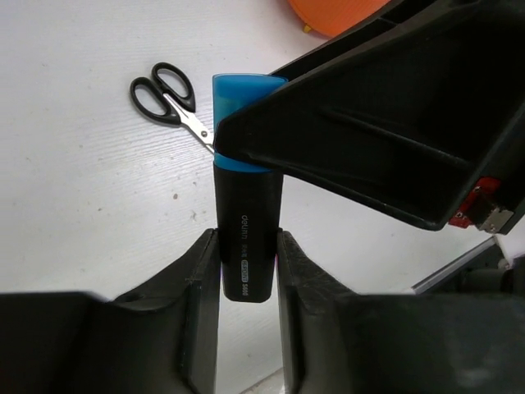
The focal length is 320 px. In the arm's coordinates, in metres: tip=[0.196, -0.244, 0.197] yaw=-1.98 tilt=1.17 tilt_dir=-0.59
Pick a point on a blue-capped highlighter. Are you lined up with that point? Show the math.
Blue-capped highlighter: at (248, 189)
Spot straight below the gripper: (252, 236)
Error right in the picture: about -0.011 m
Error up in the picture: about 0.016 m
Picture right, in the arm's axes = (cos(yaw), sin(yaw)) = (cos(-1.98), sin(-1.98)) = (-0.398, -0.917)
Picture up, in the arm's axes = (-sin(yaw), cos(yaw)) = (0.917, -0.398)
Move = error right * picture right + error up * picture up = -0.011 * (-0.398, -0.917) + 0.016 * (0.917, -0.398) = (0.019, 0.004) m
Target = tip + move = (0.196, -0.244) + (0.019, 0.004) = (0.215, -0.240) m
Length of the move = sqrt(0.019^2 + 0.004^2) = 0.019 m
Lined up (within 0.02 m)? 0.019 < 0.02, so yes
